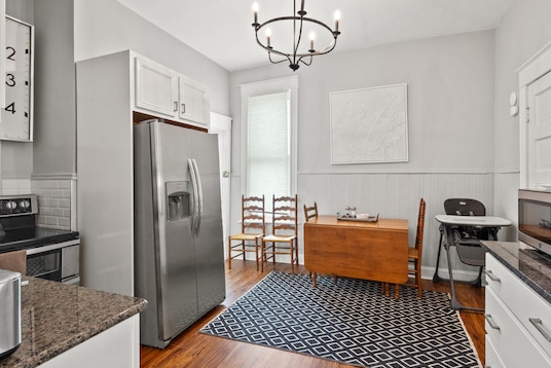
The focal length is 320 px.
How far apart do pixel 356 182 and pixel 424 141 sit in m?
0.93

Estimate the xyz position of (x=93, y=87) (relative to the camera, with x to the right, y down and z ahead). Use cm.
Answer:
(-137, -73, 247)

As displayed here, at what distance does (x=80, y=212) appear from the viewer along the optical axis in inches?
99.4

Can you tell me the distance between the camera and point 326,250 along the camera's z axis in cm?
328

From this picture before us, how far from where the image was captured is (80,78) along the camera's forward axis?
2.52 metres

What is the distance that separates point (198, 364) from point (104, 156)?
62.8 inches

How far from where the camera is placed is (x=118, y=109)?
235 centimetres

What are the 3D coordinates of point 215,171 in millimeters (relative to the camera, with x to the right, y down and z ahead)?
(-547, -120, 2962)

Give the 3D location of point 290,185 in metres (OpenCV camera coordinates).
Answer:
(0.21, 0.02, 4.37)

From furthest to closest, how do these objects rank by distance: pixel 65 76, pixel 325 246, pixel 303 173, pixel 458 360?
pixel 303 173 → pixel 325 246 → pixel 65 76 → pixel 458 360

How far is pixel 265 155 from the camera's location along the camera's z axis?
4.51 m

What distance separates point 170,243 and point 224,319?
2.87ft

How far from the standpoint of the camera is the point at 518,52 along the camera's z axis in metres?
2.72

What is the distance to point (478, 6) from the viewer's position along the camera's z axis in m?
2.92

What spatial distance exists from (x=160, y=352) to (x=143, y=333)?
205 millimetres

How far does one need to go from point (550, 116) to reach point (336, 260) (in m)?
2.13

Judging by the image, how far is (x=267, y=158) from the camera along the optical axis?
4499 millimetres

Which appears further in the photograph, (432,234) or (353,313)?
(432,234)

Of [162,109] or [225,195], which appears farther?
[225,195]

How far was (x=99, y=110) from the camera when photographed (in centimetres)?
245

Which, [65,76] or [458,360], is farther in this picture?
[65,76]

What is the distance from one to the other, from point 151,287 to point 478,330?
251cm

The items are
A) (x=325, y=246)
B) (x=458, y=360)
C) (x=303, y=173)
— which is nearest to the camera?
(x=458, y=360)
